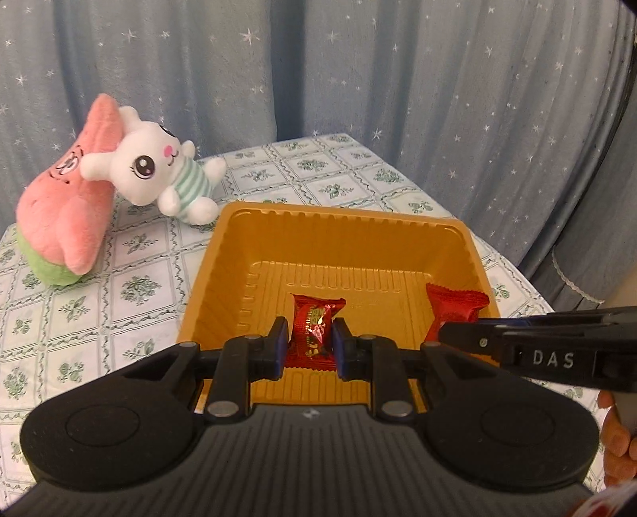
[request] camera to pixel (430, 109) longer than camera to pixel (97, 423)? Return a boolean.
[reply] true
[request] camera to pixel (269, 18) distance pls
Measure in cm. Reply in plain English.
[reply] Maybe 39.1 centimeters.
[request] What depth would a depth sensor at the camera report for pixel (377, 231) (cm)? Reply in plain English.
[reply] About 31.6 centimeters from the camera.
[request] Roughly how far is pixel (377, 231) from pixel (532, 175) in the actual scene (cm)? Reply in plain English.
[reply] Roughly 97.1 centimeters in a straight line.
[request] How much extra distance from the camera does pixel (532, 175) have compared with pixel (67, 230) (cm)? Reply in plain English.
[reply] That's about 62.2 centimeters.
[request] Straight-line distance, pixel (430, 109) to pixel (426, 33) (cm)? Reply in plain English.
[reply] approx 20.3 centimeters
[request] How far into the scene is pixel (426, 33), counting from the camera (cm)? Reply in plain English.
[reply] Looks like 50.6 centimeters.
